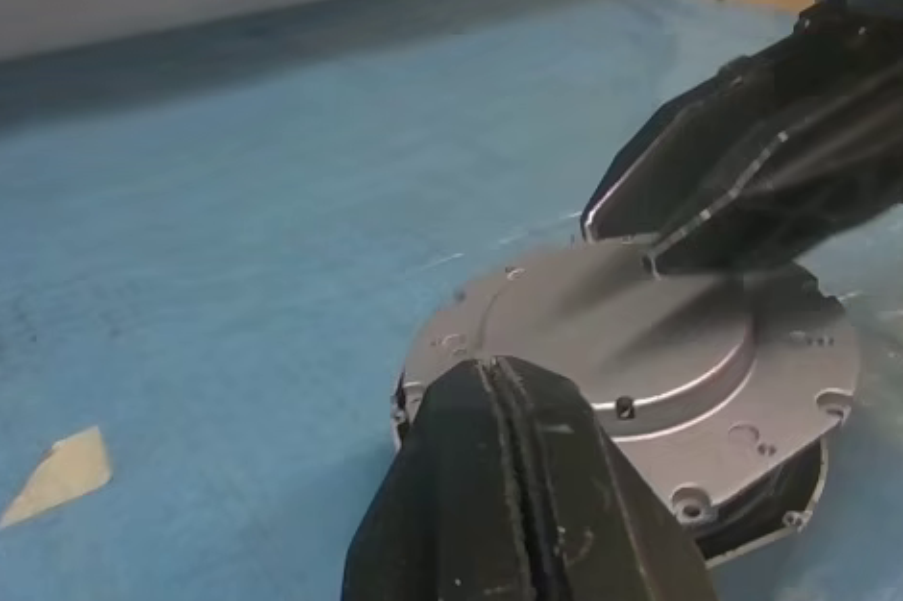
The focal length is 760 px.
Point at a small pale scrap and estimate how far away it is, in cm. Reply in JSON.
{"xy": [73, 465], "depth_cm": 20.6}
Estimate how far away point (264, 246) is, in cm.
30.2
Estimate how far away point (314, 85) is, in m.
0.47
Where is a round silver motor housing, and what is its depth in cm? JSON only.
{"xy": [715, 377], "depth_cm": 13.8}
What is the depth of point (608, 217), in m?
0.16
